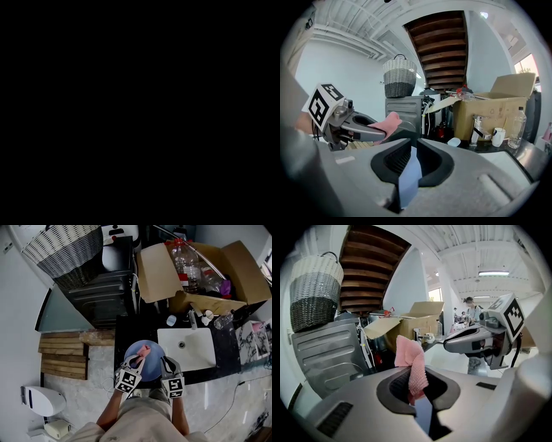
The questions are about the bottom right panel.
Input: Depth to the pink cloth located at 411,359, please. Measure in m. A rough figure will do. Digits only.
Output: 0.10
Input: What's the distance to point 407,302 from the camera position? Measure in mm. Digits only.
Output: 1326
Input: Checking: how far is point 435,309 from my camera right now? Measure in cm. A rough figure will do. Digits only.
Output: 88
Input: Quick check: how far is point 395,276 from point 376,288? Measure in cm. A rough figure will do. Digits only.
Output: 58
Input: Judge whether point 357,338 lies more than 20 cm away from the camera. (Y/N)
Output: Y.
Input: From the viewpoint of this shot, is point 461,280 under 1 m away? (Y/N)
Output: N.
